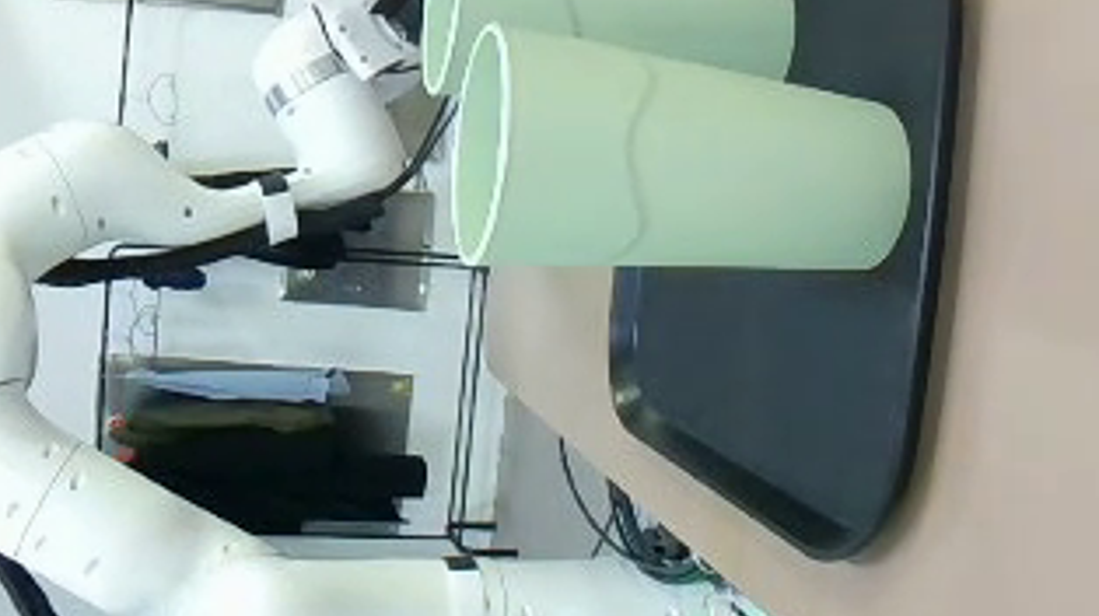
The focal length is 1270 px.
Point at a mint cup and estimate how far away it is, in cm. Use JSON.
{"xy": [600, 155], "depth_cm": 41.6}
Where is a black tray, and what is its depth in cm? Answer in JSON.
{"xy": [771, 383], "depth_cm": 55.9}
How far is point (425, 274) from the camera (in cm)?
426.7
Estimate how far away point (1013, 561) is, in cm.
37.2
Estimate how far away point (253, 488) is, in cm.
402.5
